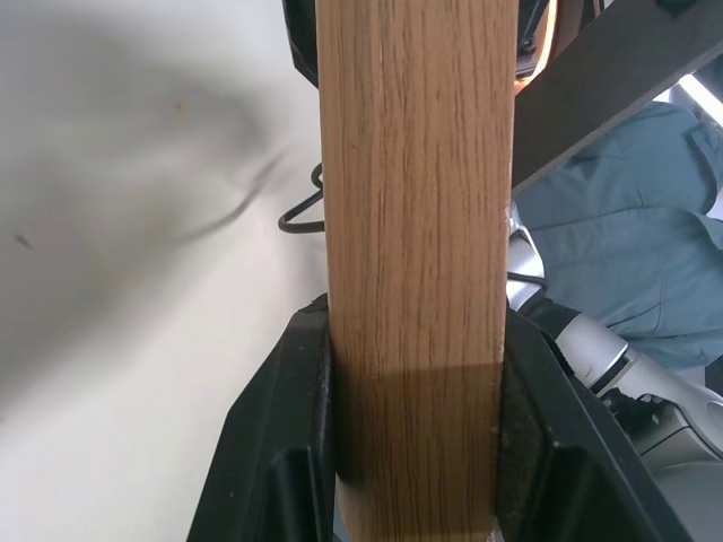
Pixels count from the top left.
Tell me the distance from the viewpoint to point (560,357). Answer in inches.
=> The camera is 3 inches from point (560,357).
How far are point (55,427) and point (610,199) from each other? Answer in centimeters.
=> Somewhere around 84 centimeters.
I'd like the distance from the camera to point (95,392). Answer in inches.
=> Close to 6 inches.
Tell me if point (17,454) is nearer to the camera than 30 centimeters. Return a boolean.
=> true
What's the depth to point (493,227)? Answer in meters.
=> Approximately 0.07 meters.
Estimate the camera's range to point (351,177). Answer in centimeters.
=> It's 7 centimeters away.
